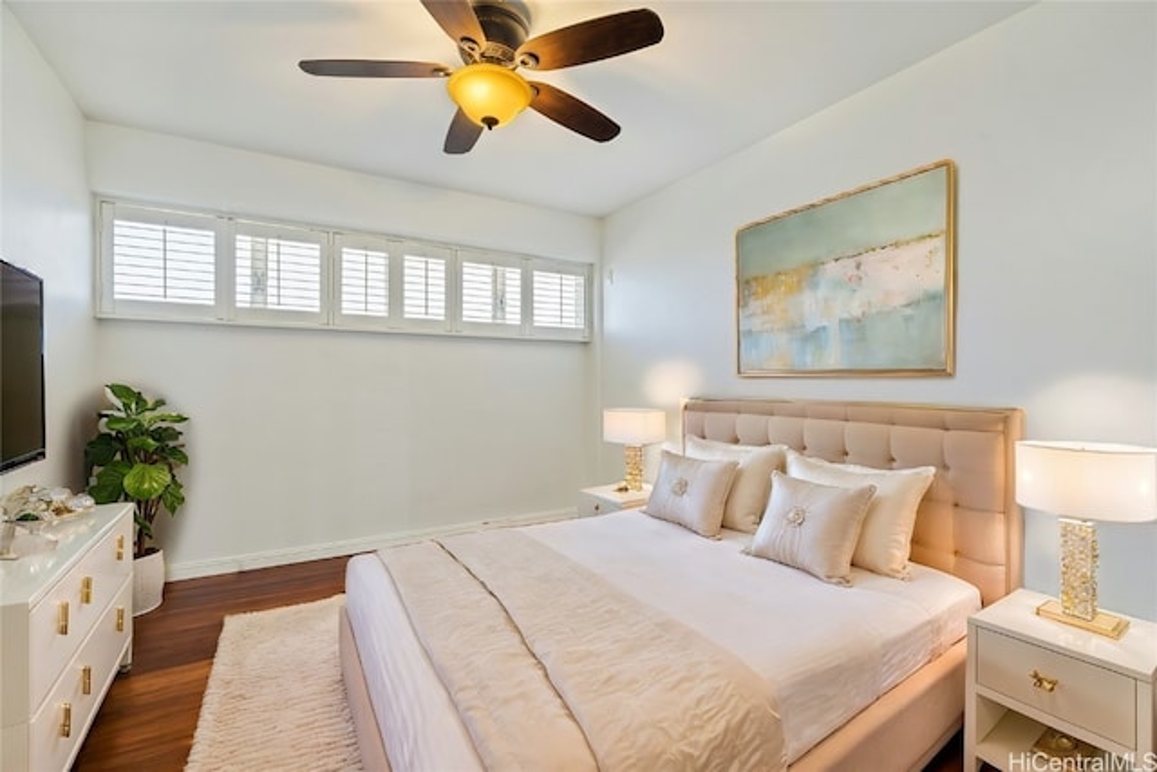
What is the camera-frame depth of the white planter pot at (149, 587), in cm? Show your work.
Edge pixels: (150, 551), (150, 612)
Real size across the view ≈ 34.7 cm
Size in pixels = 612 - 551 = 61 px
Focal length ≈ 510 px
Depth = focal length × real size / size in pixels = 510 × 34.7 / 61 = 290.1 cm
